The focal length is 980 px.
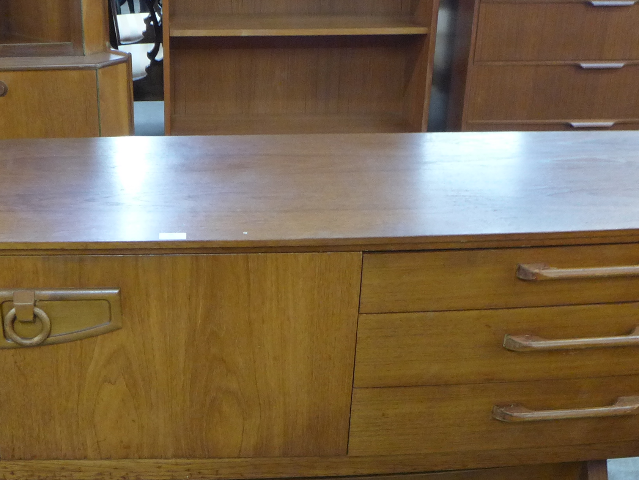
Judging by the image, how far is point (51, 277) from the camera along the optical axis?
4.78 ft

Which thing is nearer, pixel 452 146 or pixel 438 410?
pixel 438 410

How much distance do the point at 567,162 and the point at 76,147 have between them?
931mm

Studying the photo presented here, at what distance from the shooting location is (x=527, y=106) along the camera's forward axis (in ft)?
11.2

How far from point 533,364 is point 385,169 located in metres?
0.44

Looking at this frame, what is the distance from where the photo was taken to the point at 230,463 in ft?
5.34

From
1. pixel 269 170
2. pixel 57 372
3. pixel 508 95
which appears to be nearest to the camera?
pixel 57 372

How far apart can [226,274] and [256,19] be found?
2065 millimetres

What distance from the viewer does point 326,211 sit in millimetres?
1598

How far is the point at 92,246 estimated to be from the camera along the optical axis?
1.44 m

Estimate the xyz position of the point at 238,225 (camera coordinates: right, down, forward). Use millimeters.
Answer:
(-127, -22, 1520)

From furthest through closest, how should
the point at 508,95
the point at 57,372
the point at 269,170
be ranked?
the point at 508,95 → the point at 269,170 → the point at 57,372

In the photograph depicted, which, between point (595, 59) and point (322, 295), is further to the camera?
point (595, 59)

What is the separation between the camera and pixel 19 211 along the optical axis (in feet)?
5.08

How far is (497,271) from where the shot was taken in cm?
156

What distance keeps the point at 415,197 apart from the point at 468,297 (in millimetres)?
207

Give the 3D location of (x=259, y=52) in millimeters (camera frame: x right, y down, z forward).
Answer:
(-215, -655, 3493)

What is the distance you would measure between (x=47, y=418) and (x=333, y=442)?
48 cm

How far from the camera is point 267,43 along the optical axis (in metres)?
3.47

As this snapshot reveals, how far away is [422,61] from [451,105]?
23 centimetres

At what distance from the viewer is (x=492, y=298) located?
1.58 meters

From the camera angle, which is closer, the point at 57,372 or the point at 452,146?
the point at 57,372

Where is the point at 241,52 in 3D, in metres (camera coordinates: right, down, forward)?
(-0.28, -0.66, 3.48)
